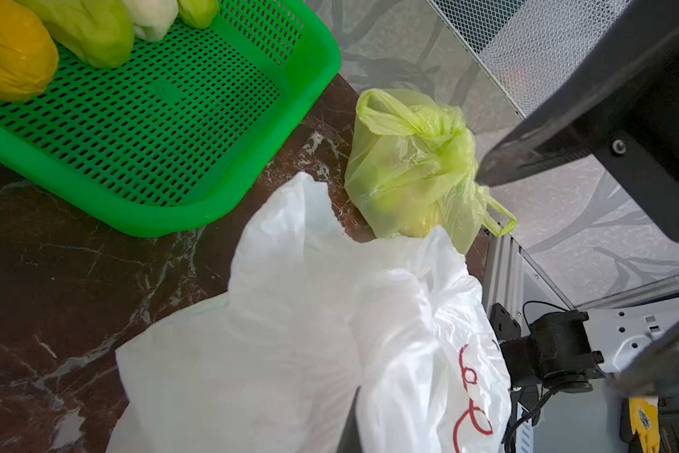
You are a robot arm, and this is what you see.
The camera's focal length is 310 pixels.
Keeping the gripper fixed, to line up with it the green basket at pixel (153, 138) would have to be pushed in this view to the right.
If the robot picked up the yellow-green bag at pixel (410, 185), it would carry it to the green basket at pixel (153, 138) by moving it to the left in the frame.
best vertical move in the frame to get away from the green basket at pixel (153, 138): down
